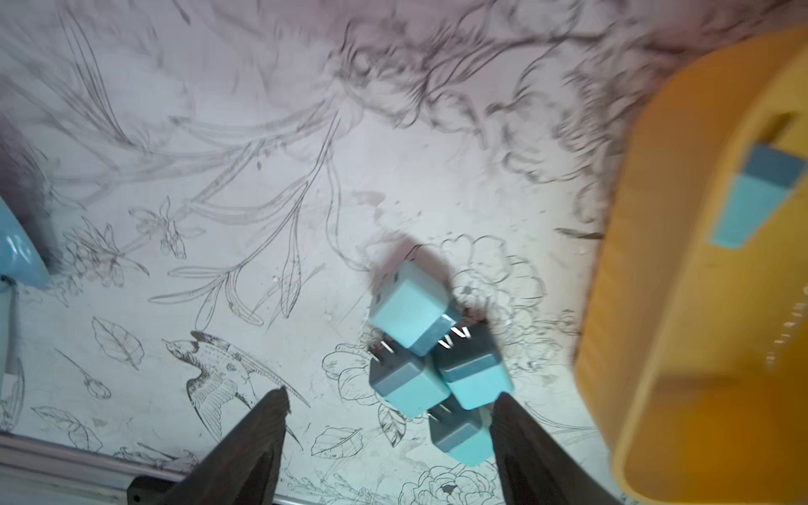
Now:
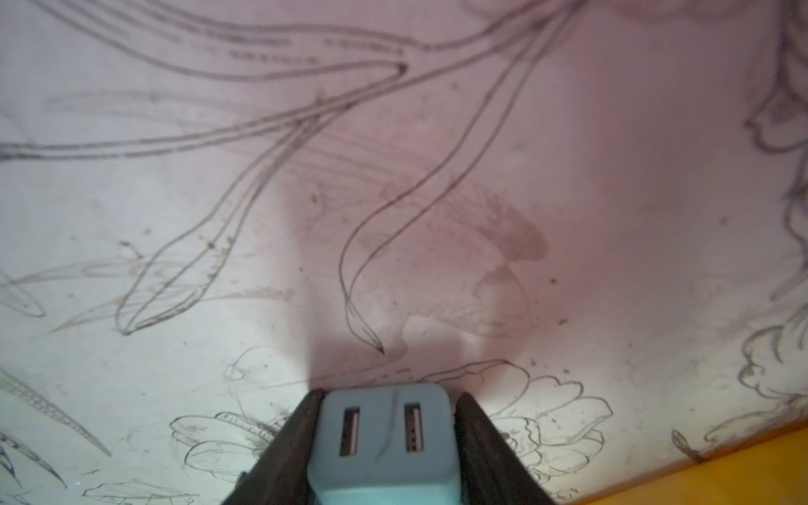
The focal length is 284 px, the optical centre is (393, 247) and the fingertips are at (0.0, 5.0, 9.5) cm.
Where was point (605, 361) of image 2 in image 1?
[459, 217]
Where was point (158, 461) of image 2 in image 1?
[329, 401]
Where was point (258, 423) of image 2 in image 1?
[354, 345]
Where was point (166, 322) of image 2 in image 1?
[296, 303]
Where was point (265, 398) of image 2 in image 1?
[347, 325]
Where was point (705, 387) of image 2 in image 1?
[526, 197]
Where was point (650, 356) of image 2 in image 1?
[475, 202]
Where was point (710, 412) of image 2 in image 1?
[554, 206]
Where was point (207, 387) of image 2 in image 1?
[323, 331]
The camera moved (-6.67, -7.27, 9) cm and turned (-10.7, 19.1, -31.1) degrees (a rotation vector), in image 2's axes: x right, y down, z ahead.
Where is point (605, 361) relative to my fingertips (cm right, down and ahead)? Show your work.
In image 1: (459, 217)
Lens distortion: small
With the camera's turn undone = (459, 217) rotated by (10.7, -19.1, 31.1) degrees = (388, 179)
Parallax in x = 388 − 605 = -217 px
Pixels from centre = 388 − 393 = -5 px
Depth = (focal length × move right − pixels from centre × move ahead) / parallax = (284 × (-6.67) − (-5) × 9) / (-217) = (-1894.28 − (-45)) / (-217) = -1849.28 / (-217) = 8.5 cm
Right of the camera ≈ 6.4 cm
Down from the camera ≈ 3.2 cm
From the fingertips = (right, down, depth) − fingertips = (6.4, 3.2, 8.5) − (0.0, 5.0, 9.5) = (6.4, -1.8, -1.0) cm
Would closing now pinch that exact spot? no
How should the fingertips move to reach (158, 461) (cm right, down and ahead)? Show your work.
In image 1: (329, 401)
Lens distortion: small
With the camera's turn undone = (329, 401) rotated by (10.7, -19.1, 31.1) degrees = (161, 275)
Parallax in y = 275 − 461 = -186 px
Pixels from centre = 275 − 247 = 28 px
Depth = (focal length × move down − pixels from centre × move ahead) / parallax = (284 × (-7.27) − 28 × 9) / (-186) = (-2064.68 − 252) / (-186) = -2316.68 / (-186) = 12.5 cm
Right of the camera ≈ -10.4 cm
Down from the camera ≈ 8.9 cm
From the fingertips = (right, down, depth) − fingertips = (-10.4, 8.9, 12.5) − (0.0, 5.0, 9.5) = (-10.4, 3.9, 3.0) cm
Would closing now pinch that exact spot? no
